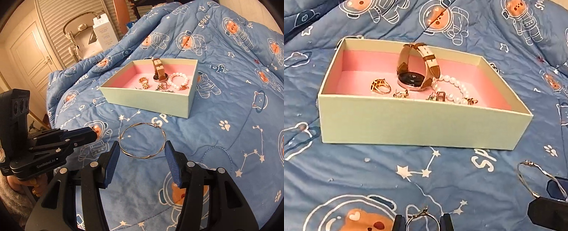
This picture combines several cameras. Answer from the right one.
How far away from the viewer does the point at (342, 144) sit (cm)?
19.0 centimetres.

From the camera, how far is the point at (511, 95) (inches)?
It's 9.7 inches away.

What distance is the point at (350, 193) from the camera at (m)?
I'd say 0.150 metres.

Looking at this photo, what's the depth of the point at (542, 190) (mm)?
201 millimetres, roughly.

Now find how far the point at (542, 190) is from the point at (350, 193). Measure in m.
About 0.183 metres, straight-line.

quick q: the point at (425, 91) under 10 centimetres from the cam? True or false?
False

